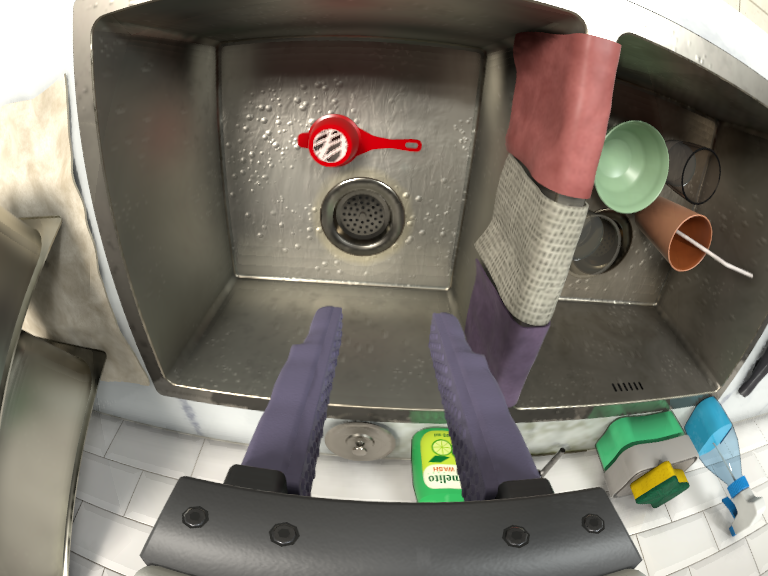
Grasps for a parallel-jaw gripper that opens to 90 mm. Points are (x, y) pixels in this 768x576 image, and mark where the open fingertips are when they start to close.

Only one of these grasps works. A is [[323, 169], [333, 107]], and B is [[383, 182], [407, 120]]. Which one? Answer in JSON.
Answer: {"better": "A", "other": "slips"}

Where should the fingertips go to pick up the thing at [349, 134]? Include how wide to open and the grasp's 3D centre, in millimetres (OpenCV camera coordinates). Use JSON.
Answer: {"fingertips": [[333, 173], [347, 107]], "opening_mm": 86, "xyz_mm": [-54, -181, 435]}

